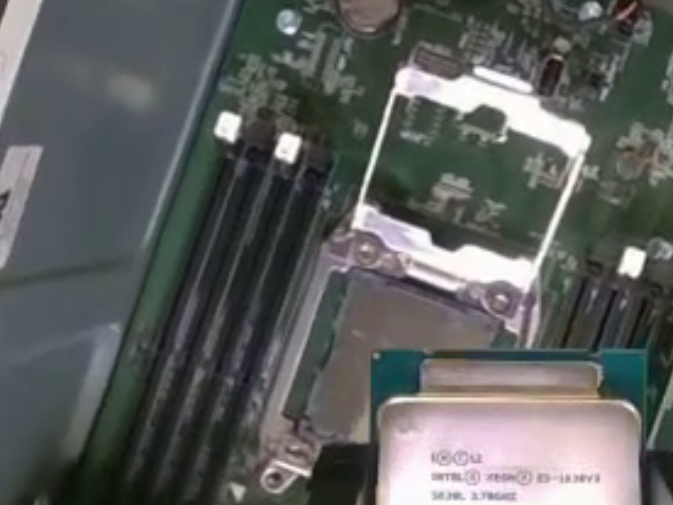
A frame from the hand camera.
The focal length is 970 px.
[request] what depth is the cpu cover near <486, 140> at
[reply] 12 inches.
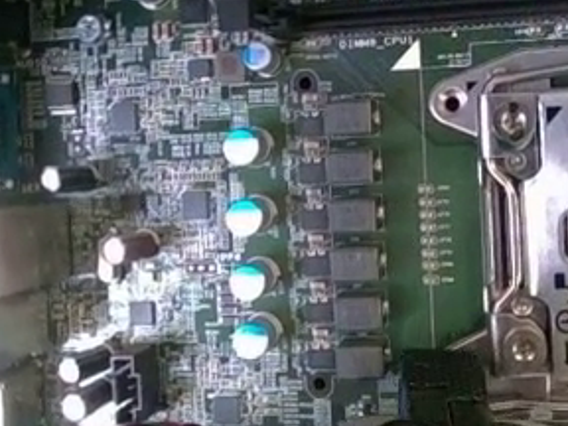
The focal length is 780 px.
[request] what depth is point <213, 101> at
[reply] 7 inches.
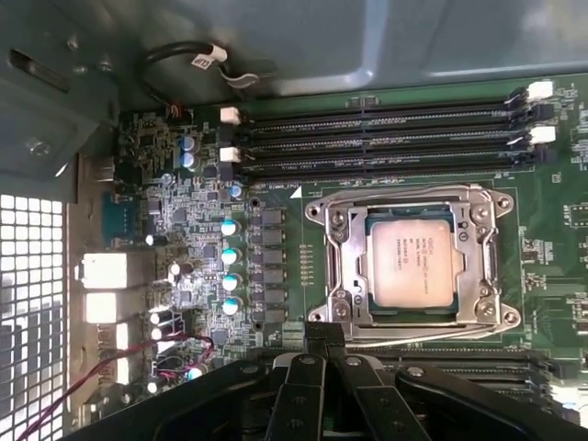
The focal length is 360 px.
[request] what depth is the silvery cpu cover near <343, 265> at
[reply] 7 inches.
